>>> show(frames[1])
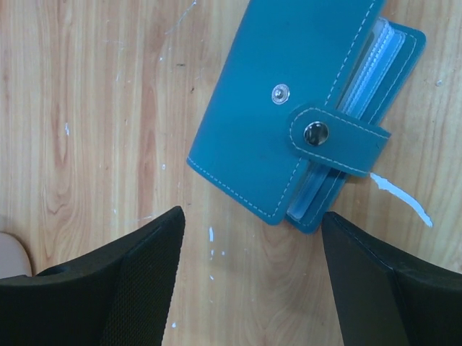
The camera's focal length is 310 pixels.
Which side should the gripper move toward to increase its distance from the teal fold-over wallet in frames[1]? left
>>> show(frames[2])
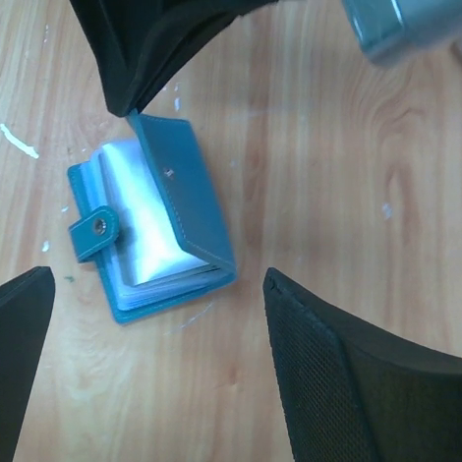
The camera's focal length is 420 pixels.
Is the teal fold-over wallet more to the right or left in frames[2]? left
